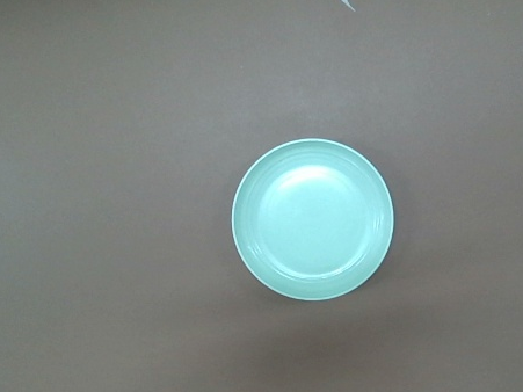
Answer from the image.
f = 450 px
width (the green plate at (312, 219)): 198 millimetres
